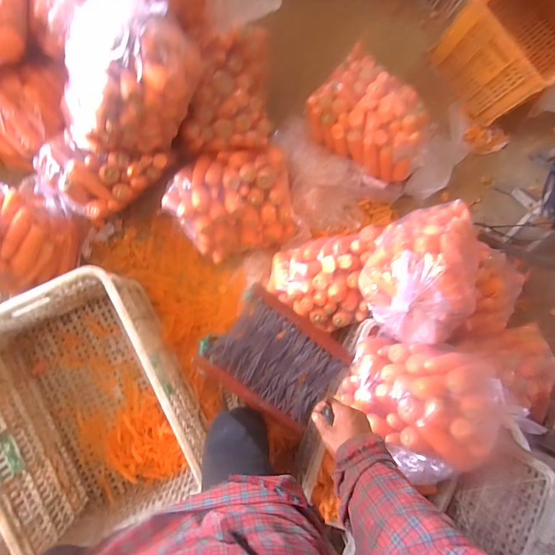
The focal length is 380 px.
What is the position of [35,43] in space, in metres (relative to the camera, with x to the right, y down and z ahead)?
(-0.601, -0.580, 0.932)

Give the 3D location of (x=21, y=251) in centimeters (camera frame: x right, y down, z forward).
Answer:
(-62.1, -6.2, 91.3)

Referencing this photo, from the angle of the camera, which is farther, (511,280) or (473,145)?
(473,145)

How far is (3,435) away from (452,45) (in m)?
1.72

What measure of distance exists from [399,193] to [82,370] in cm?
115.3

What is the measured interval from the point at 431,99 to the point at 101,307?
1.35 m

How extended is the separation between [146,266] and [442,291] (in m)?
0.86

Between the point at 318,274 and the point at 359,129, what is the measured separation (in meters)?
0.46

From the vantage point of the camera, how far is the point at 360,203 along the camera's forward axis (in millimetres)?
1272

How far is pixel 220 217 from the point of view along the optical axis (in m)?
1.02

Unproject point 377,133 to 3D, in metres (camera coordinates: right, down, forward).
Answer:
(0.291, -0.419, 1.095)

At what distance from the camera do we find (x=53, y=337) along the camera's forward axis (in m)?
1.12

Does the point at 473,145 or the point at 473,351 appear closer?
the point at 473,351

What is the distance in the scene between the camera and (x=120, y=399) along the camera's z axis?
1130 mm

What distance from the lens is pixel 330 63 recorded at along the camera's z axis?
147.8 centimetres

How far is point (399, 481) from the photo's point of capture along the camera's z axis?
46.4 cm

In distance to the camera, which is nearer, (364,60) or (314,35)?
(364,60)

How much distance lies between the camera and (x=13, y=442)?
3.034ft

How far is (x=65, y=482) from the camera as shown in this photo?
106.0cm

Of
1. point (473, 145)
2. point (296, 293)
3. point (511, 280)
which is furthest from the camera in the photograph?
point (473, 145)

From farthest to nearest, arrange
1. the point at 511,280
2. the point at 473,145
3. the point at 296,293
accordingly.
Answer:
the point at 473,145 → the point at 511,280 → the point at 296,293

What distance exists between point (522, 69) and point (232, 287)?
109.8 cm

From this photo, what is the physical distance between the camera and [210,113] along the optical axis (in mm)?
1020
